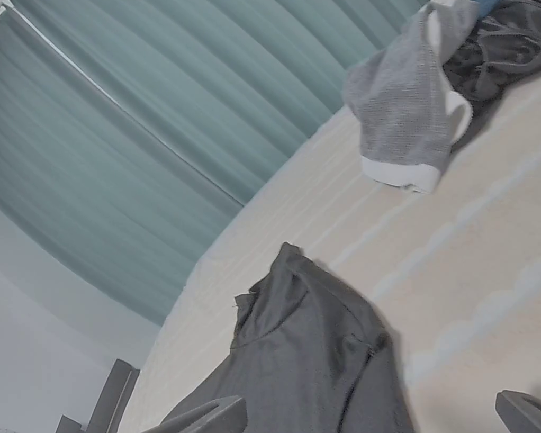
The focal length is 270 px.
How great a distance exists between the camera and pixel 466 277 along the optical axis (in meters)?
0.133

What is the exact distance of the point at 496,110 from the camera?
21.2 cm

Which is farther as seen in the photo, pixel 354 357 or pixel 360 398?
pixel 354 357

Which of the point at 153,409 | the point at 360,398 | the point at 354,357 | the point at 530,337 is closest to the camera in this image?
the point at 530,337

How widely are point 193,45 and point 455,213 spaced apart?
1.673m

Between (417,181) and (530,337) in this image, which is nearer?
(530,337)

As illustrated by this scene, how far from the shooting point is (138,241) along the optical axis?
6.704 ft

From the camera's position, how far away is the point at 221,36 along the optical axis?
4.605ft

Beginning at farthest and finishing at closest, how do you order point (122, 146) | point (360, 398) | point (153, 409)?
point (122, 146), point (153, 409), point (360, 398)

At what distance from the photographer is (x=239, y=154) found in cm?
167.0

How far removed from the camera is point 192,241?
1.989 metres

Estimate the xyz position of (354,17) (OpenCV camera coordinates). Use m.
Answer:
(0.354, -1.051, 1.246)

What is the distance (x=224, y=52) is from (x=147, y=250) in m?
1.420

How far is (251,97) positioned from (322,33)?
50.2cm

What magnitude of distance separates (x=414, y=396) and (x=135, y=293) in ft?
8.430

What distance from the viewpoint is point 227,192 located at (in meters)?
1.789

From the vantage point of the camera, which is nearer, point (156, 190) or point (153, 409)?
point (153, 409)

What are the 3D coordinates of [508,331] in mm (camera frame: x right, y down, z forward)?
(112, 53, 89)

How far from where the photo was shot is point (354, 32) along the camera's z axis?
1278mm

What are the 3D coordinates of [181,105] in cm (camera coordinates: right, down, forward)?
(-52.8, -63.1, 159.1)

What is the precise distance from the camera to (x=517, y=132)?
6.60 inches

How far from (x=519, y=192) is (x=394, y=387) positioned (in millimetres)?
154

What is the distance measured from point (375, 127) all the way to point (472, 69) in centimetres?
13.3
